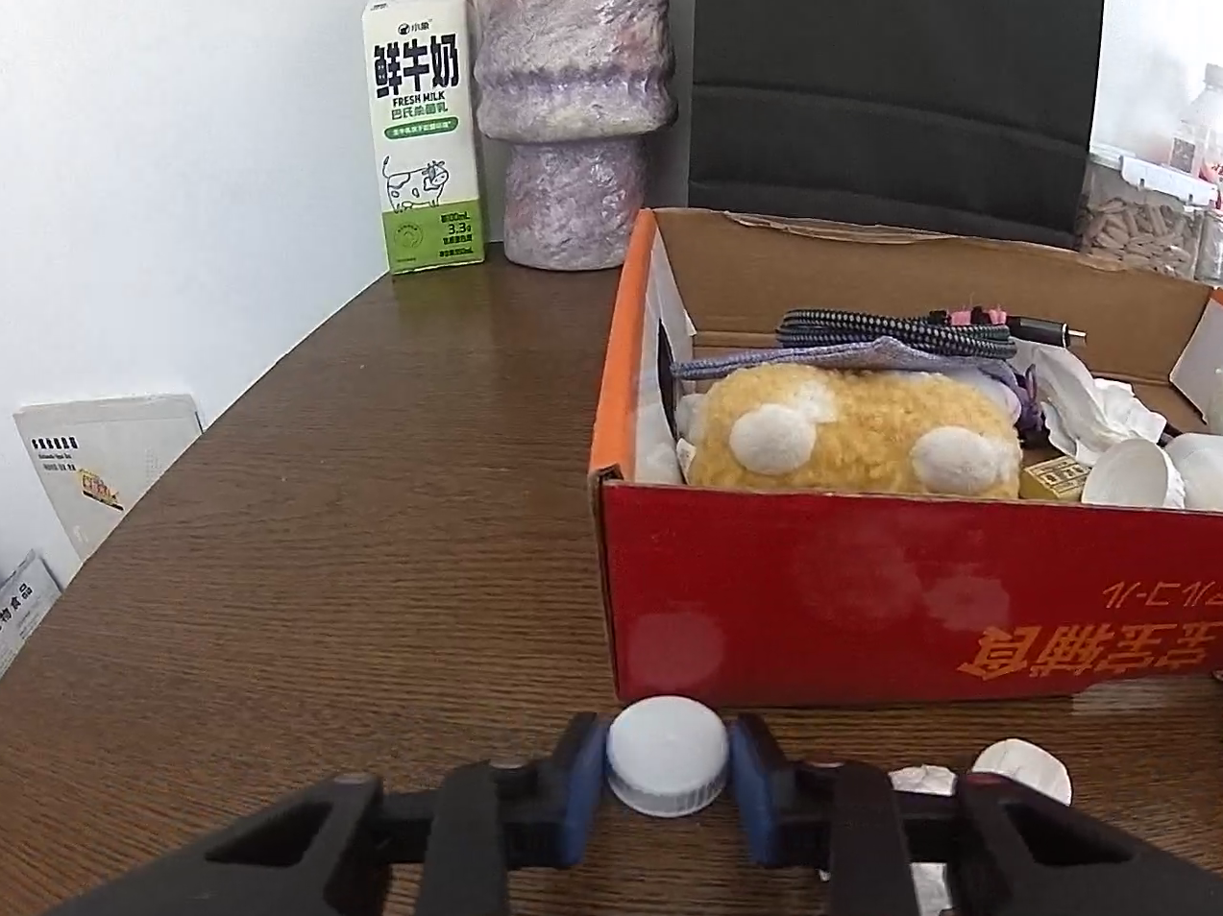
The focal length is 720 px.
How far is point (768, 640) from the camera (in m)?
0.16
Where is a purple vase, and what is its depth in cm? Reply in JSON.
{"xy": [575, 97], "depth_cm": 36.2}
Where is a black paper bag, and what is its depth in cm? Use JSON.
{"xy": [897, 68], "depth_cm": 34.1}
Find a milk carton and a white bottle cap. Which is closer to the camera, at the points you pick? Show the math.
Milk carton: at (422, 116), depth ~ 39.7 cm
White bottle cap: at (669, 755), depth ~ 14.7 cm
Comparison: 14.7 < 39.7
Answer: white bottle cap
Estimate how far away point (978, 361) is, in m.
0.23
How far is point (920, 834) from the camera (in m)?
0.10
